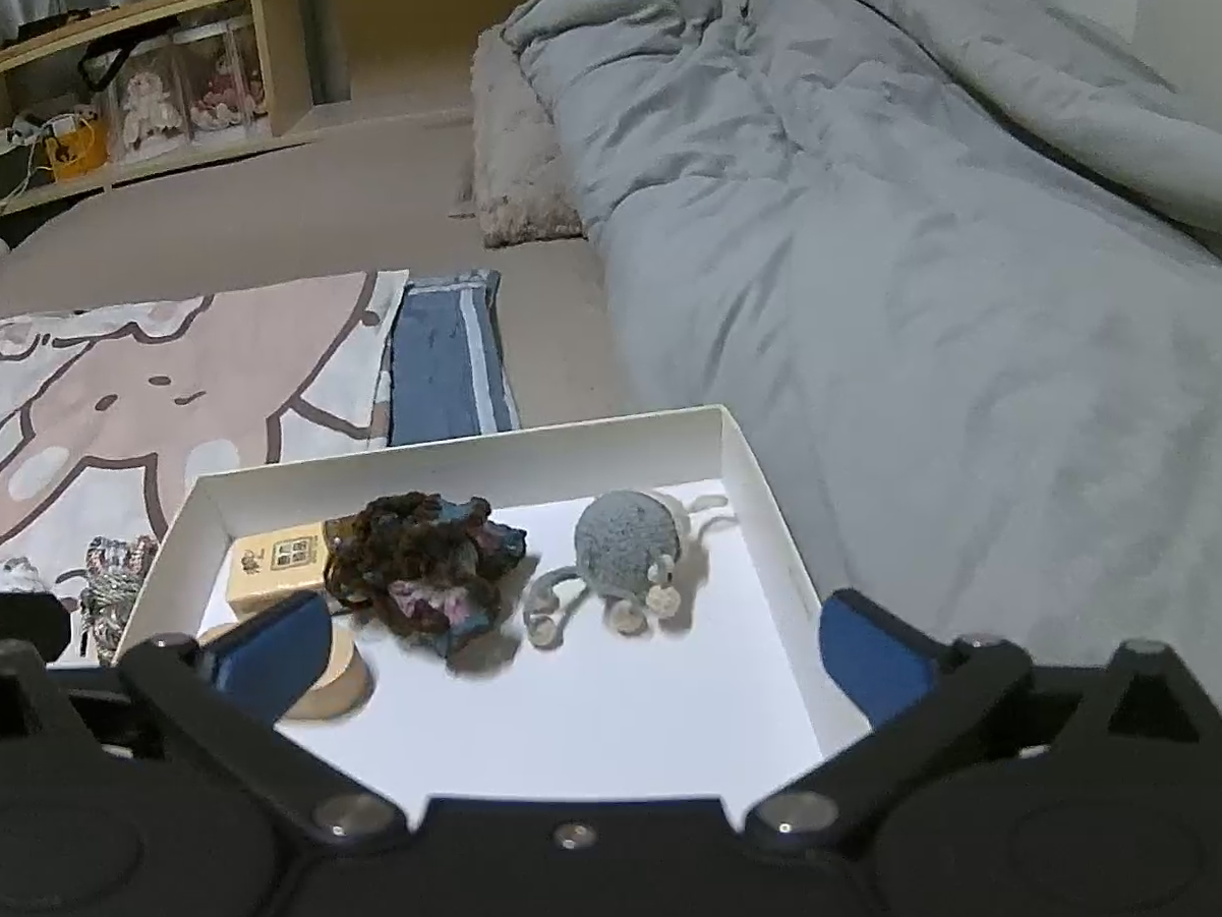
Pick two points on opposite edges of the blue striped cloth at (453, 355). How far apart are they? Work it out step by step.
Real size ≈ 8.6 cm
Edges: (391, 364), (500, 349)
Apparent size = √((500 − 391)² + (364 − 349)²) = 110 px
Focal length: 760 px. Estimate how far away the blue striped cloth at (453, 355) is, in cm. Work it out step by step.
Depth = focal length × real size ÷ apparent size = 760 × 8.6 ÷ 110 = 59.4 cm
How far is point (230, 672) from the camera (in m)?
0.09
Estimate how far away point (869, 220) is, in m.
0.43
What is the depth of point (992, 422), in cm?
27.5
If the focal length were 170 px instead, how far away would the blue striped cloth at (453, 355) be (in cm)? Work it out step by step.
Depth = focal length × real size ÷ apparent size = 170 × 8.6 ÷ 110 = 13.3 cm
